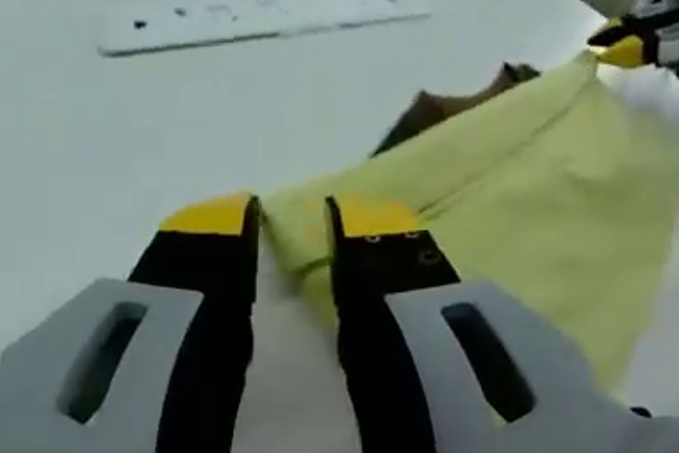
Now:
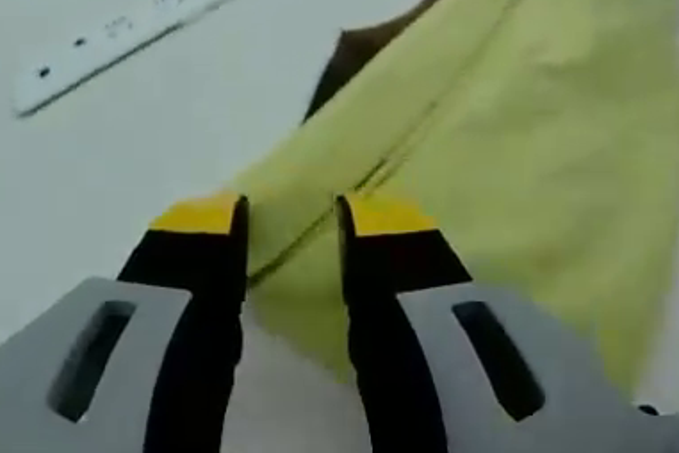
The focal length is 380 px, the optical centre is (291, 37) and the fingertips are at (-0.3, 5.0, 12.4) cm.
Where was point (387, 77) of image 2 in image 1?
[446, 142]
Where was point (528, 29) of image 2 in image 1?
[567, 140]
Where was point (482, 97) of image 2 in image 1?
[516, 183]
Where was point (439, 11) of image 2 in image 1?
[500, 102]
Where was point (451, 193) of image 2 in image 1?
[475, 249]
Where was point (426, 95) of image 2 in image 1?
[472, 167]
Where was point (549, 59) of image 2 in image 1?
[576, 171]
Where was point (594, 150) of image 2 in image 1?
[589, 257]
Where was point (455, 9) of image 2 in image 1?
[513, 105]
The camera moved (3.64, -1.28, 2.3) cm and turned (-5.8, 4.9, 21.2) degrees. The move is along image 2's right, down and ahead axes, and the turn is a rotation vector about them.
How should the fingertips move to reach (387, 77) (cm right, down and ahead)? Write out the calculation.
In image 1: (446, 142)
Lens distortion: too large to triangulate
Depth by eye ≈ 17.1 cm
Right of the camera = (x - centre x) · depth / focal length = (387 - 291) · 17.1 / 380 = 4.3 cm
Down from the camera = (y - centre y) · depth / focal length = (77 - 37) · 17.1 / 380 = 1.8 cm
From the fingertips = (right, down, depth) - fingertips = (4.3, 1.8, 17.1) - (-0.3, 5.0, 12.4) = (4.6, -3.2, 4.7) cm
Would closing now pinch that exact spot? no
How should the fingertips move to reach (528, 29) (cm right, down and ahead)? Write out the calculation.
In image 1: (567, 140)
Lens distortion: too large to triangulate
Depth by eye ≈ 19.9 cm
Right of the camera ≈ 14.4 cm
Down from the camera ≈ -0.5 cm
From the fingertips = (right, down, depth) - fingertips = (14.4, -0.5, 19.9) - (-0.3, 5.0, 12.4) = (14.7, -5.5, 7.5) cm
Would closing now pinch that exact spot? no
